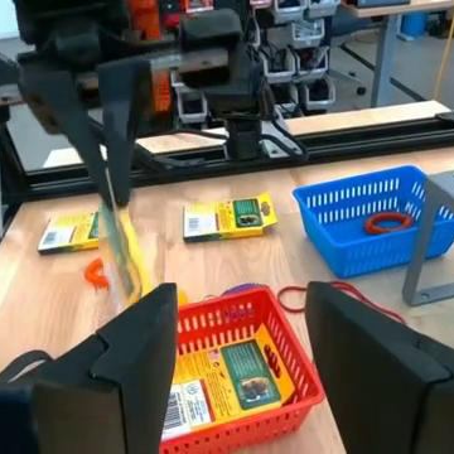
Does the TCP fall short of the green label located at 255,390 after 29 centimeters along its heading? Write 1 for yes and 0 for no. 0
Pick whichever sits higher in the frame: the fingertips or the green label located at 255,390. the fingertips
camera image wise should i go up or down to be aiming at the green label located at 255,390 down
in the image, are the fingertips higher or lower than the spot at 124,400 higher
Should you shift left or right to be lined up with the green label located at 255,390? right
